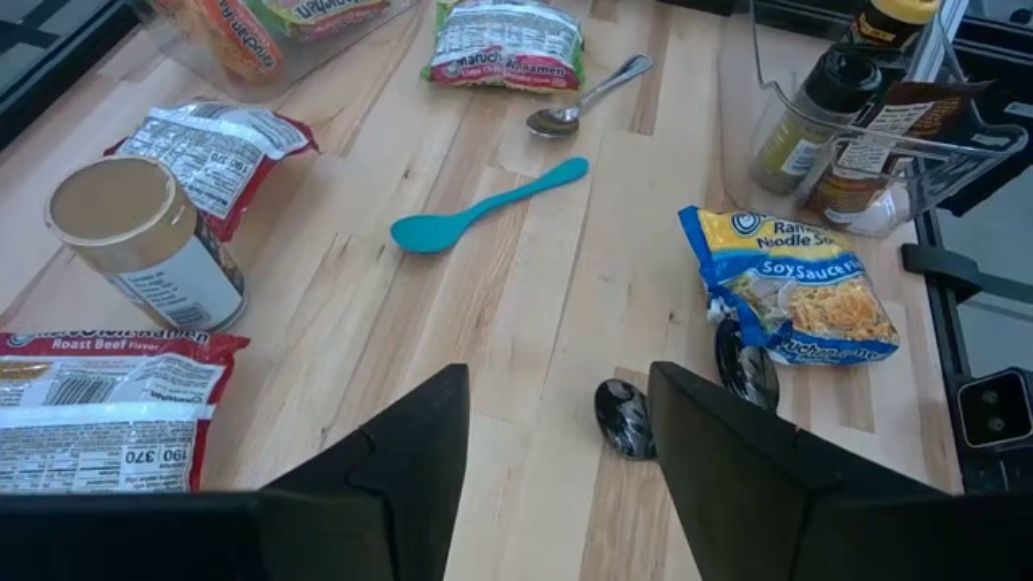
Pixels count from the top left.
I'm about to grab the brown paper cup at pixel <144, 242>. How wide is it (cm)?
around 5.8 cm
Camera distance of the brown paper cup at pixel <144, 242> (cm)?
around 25.3 cm
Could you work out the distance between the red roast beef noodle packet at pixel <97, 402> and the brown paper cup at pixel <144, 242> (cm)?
around 9.2 cm
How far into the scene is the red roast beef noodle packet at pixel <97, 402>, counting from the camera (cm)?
around 27.1 cm
